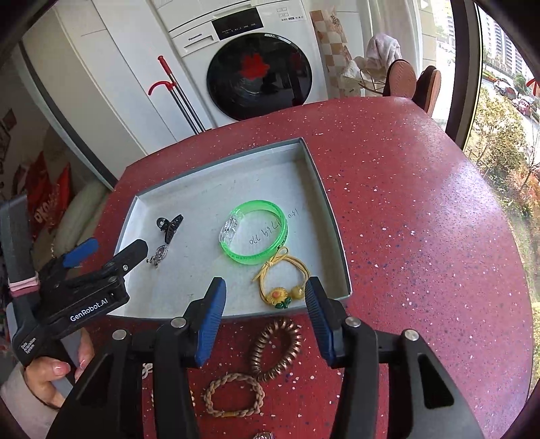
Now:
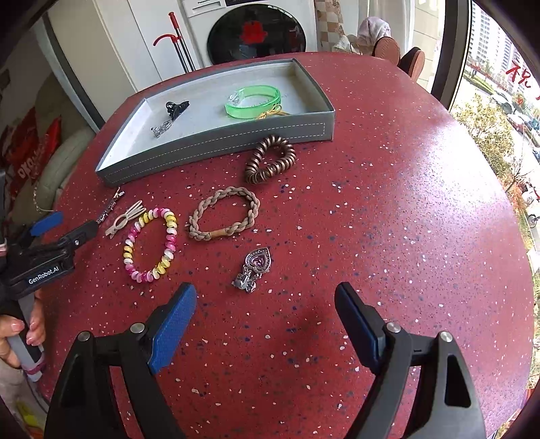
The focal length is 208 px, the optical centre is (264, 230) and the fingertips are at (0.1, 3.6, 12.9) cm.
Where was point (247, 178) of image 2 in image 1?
[252, 373]
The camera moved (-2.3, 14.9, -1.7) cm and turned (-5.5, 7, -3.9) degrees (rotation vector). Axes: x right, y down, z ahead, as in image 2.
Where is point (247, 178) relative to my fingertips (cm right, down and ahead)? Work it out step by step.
In image 1: (252, 373)
Lens distortion: too large to triangulate
Depth by eye ~ 16.9 cm
Right of the camera = (x - centre x) * depth / focal length = (247 - 264) * 16.9 / 208 = -1.4 cm
Down from the camera = (y - centre y) * depth / focal length = (178 - 230) * 16.9 / 208 = -4.2 cm
From the fingertips = (right, down, depth) - fingertips = (-1.4, -4.2, 16.9) - (0.1, 3.6, 12.9) = (-1.5, -7.8, 4.0) cm
Between the fingers? no
